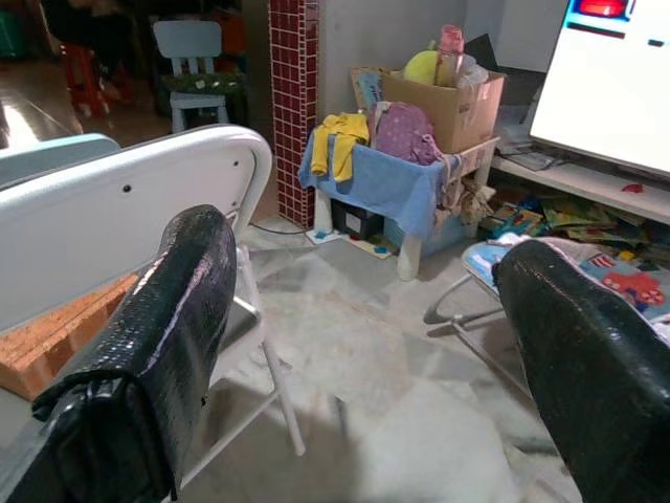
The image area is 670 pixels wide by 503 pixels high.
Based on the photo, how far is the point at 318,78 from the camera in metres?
1.37

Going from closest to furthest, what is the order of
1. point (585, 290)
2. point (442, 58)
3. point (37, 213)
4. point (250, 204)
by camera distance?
point (585, 290)
point (37, 213)
point (250, 204)
point (442, 58)

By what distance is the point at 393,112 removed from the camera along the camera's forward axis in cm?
124.2

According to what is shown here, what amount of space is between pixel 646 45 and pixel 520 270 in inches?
61.65

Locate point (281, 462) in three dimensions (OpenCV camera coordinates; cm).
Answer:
(-11.2, 44.8, 88.2)

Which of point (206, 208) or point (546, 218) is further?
point (546, 218)

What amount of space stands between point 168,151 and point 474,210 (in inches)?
48.32

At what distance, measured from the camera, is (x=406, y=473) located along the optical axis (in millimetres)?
869

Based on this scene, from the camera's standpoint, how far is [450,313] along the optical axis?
1248mm

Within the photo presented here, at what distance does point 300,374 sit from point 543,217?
1.07m

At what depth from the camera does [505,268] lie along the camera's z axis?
0.10 m

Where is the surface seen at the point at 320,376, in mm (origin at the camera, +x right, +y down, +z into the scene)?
(-35, 322, 1060)

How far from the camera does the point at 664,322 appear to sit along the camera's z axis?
2.732ft

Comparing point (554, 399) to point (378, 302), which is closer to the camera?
point (554, 399)

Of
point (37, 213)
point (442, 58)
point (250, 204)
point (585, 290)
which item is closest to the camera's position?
point (585, 290)

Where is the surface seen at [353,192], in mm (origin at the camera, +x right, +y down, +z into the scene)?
(60, -180, 1376)

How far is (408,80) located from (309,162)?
41.2cm

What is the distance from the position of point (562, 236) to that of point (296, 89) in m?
1.05

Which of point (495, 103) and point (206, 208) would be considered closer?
point (206, 208)

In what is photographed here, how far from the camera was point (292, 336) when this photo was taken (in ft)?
3.84

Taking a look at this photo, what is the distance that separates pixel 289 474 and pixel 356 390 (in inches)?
9.81

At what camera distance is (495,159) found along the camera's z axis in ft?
5.05

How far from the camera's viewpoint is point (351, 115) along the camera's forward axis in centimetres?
140.0
